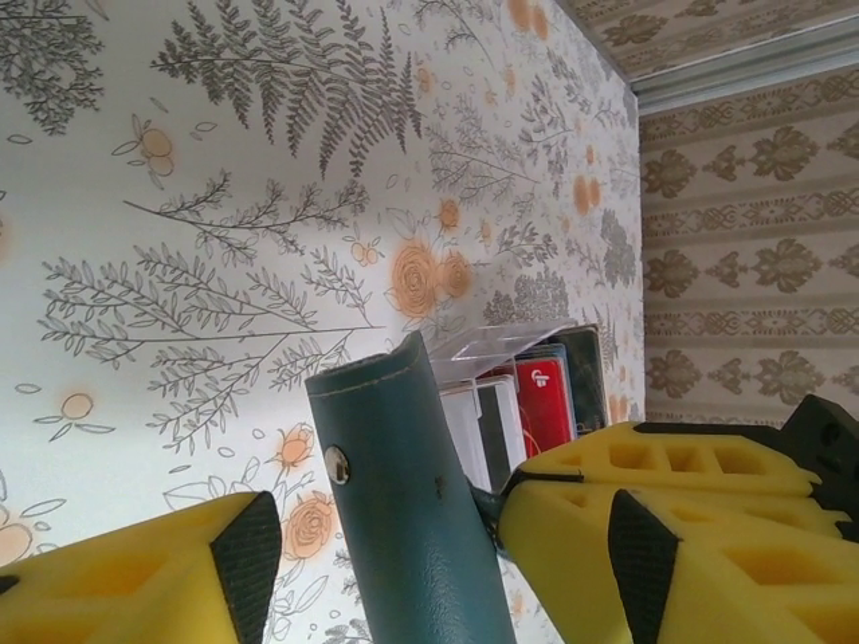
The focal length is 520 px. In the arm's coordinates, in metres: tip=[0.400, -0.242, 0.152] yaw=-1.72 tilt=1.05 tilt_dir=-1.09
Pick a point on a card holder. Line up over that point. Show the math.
Card holder: pixel (383, 443)
Where the gripper would land: (365, 499)
Error right in the picture ~ 0.002 m
Error up in the picture ~ 0.011 m
Picture right, in the arm's axes = (cos(yaw), sin(yaw)) = (cos(-1.72), sin(-1.72)) = (-0.149, -0.989)
Picture up, in the arm's axes = (-sin(yaw), cos(yaw)) = (0.989, -0.149)
Move = error right * picture right + error up * picture up = 0.002 * (-0.149, -0.989) + 0.011 * (0.989, -0.149) = (0.011, -0.004) m
New position = tip + move = (0.400, -0.242) + (0.011, -0.004) = (0.411, -0.246) m
Length of the move = sqrt(0.011**2 + (-0.004)**2) = 0.012 m
Lined up already (within 0.02 m)? 0.012 < 0.02, so yes
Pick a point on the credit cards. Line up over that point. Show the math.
Credit cards: pixel (537, 396)
Where the gripper would land: (365, 499)
Error right in the picture ~ 0.200 m
Error up in the picture ~ 0.009 m
Picture right, in the arm's axes = (cos(yaw), sin(yaw)) = (cos(-1.72), sin(-1.72)) = (-0.149, -0.989)
Picture up, in the arm's axes = (-sin(yaw), cos(yaw)) = (0.989, -0.149)
Move = error right * picture right + error up * picture up = 0.200 * (-0.149, -0.989) + 0.009 * (0.989, -0.149) = (-0.021, -0.199) m
New position = tip + move = (0.400, -0.242) + (-0.021, -0.199) = (0.379, -0.441) m
Length of the move = sqrt((-0.021)**2 + (-0.199)**2) = 0.200 m
Lined up already (within 0.02 m)? 0.200 >= 0.02, so no
